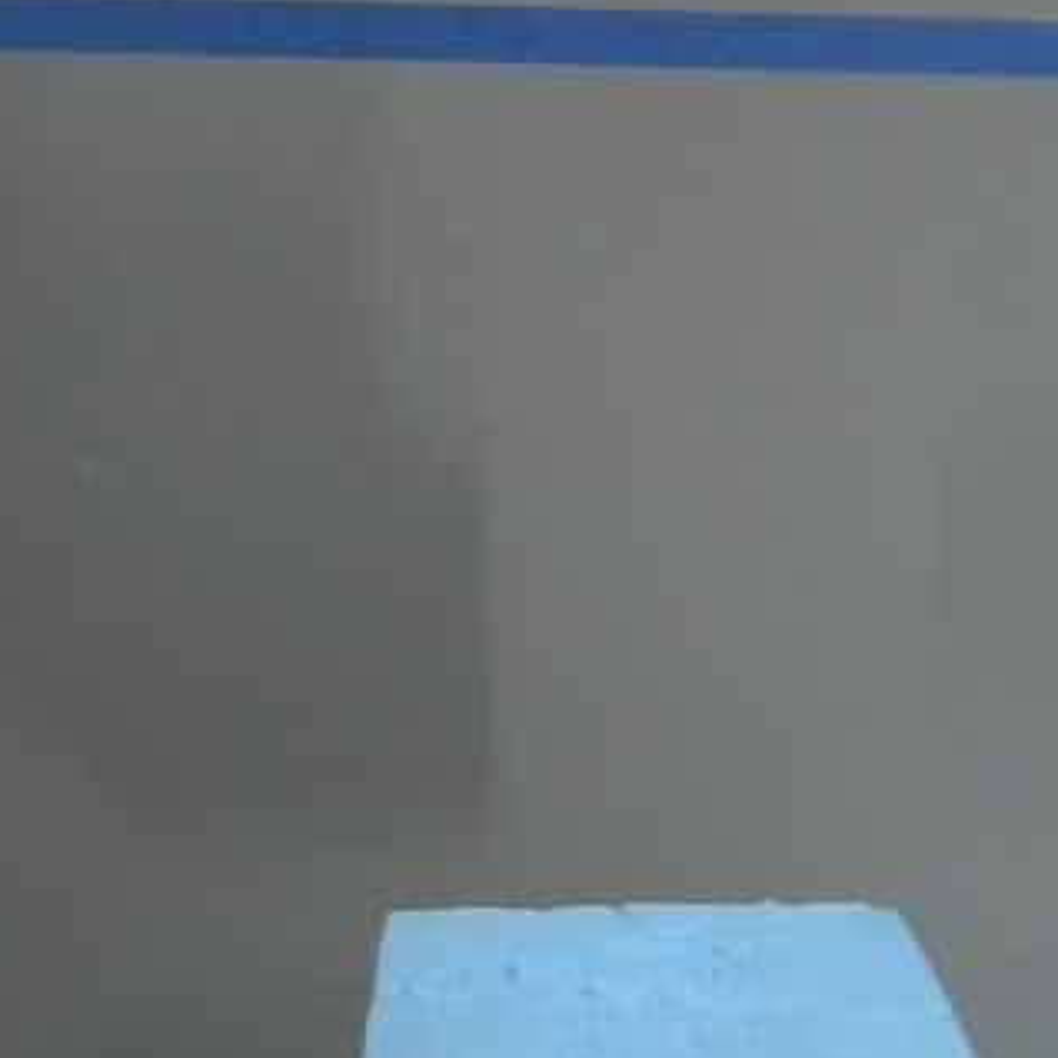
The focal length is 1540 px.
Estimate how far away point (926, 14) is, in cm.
27.4
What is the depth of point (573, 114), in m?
0.273
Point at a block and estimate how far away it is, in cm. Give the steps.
Position in the image: (637, 1039)
Endpoints: (367, 1043), (966, 1043)
Span in the image = 966 - 367 = 599 px
Real span: about 5.7 cm
Depth = focal length * real span / span in the image = 1540 * 5.7 / 599 = 14.7 cm
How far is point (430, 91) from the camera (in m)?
0.272
